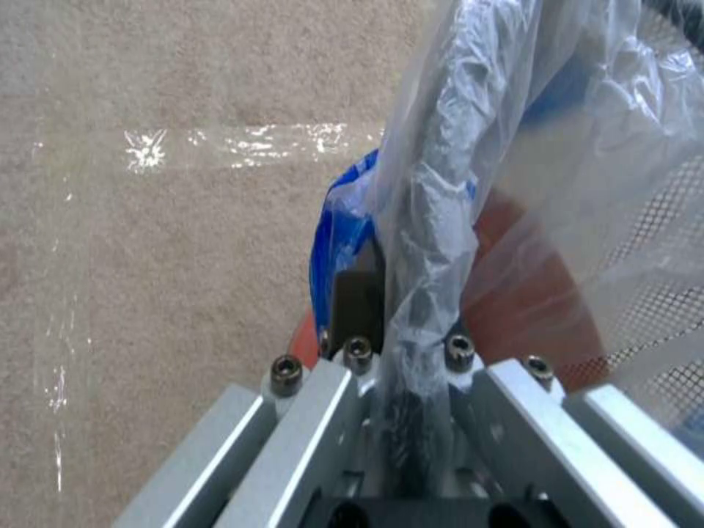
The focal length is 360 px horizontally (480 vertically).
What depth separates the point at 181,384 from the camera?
1.106 feet

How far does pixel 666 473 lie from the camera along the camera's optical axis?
0.210 ft

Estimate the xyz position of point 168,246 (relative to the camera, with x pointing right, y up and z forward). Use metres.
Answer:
(-0.191, 0.014, 0.369)

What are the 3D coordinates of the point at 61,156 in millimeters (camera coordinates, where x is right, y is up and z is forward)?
(-298, 82, 362)

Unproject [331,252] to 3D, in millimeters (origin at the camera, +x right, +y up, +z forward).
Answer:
(-9, 3, 147)

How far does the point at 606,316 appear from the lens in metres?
0.189

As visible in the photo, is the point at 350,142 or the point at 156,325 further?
the point at 350,142

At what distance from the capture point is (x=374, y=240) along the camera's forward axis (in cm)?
13.1

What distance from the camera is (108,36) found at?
0.417 metres

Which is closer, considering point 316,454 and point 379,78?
point 316,454

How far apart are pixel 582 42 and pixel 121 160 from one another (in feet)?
1.357

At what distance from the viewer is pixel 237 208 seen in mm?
404

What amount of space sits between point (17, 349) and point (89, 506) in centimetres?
12.0

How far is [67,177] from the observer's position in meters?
0.358

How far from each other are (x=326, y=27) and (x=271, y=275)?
0.997ft

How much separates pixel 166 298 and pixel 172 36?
0.255 meters

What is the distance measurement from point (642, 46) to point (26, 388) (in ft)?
1.445

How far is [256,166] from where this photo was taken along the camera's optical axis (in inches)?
16.78

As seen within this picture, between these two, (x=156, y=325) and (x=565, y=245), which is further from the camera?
(x=156, y=325)

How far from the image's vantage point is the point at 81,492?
293 mm

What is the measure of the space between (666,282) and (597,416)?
142 millimetres

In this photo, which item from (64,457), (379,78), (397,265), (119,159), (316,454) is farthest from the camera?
(379,78)

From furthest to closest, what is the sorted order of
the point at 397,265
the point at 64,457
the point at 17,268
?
the point at 17,268 → the point at 64,457 → the point at 397,265
